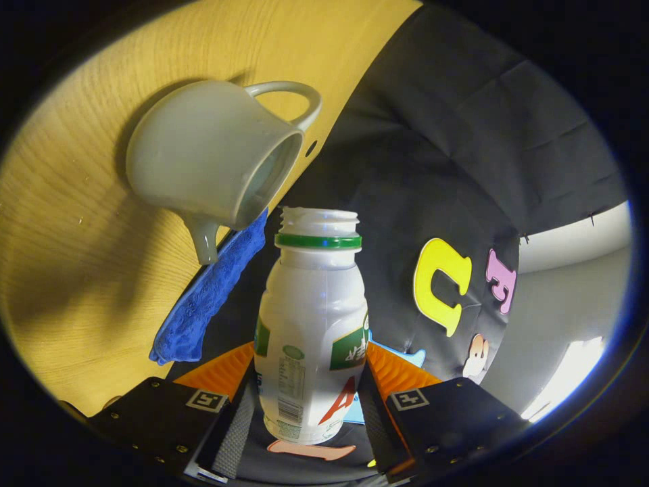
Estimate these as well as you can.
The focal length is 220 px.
measured depth of pixel 427,325:
22.3 inches.
the blue cloth seen at 211,290 camera distance:
12.5 inches.
true distance pixel 421,279 to the blue cloth seen at 211,290:
21.9 inches.
depth of pixel 421,279:
23.4 inches.
pixel 271,242 depth estimate:
20.4 inches.
pixel 392,362 depth from viewpoint:
3.9 inches.
camera-to-pixel 387,146 distance:
24.5 inches.
pixel 389,309 depth estimate:
21.1 inches.
